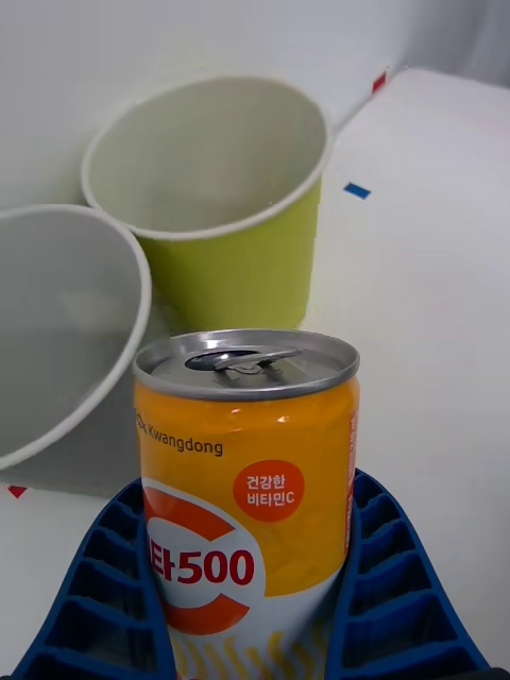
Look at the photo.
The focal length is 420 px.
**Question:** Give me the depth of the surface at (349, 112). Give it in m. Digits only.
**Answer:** 0.685

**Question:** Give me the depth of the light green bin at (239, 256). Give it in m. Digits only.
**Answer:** 0.317

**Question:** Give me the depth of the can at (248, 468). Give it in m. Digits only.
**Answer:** 0.081

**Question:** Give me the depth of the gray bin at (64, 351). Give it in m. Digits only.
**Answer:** 0.439

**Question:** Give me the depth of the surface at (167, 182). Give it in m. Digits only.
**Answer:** 0.441

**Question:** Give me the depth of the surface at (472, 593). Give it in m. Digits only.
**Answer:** 0.345

